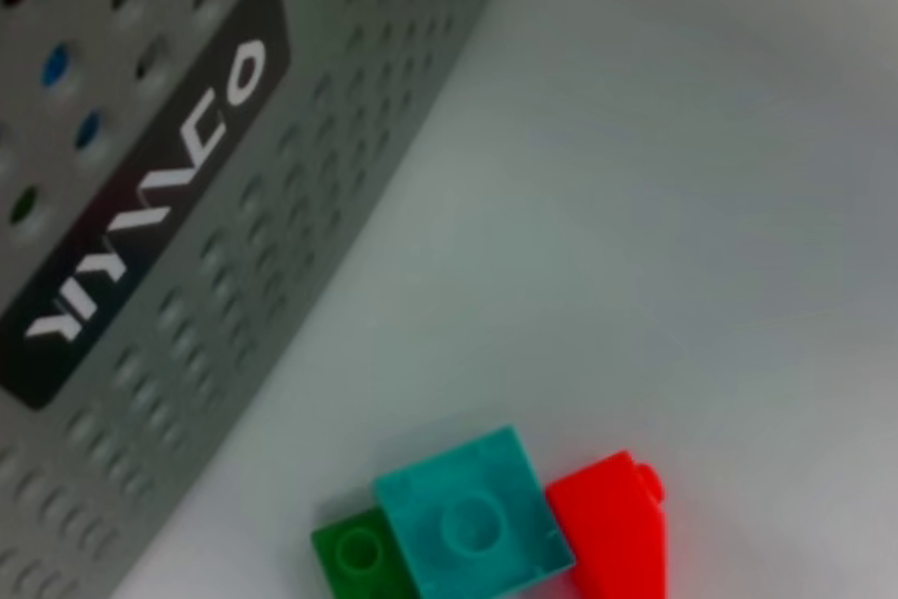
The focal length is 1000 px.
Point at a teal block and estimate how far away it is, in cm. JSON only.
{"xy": [473, 522], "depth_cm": 20.0}
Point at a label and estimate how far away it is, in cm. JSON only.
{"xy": [98, 265], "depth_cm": 11.5}
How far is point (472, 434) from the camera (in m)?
0.214
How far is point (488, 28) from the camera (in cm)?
24.7
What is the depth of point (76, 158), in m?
0.100
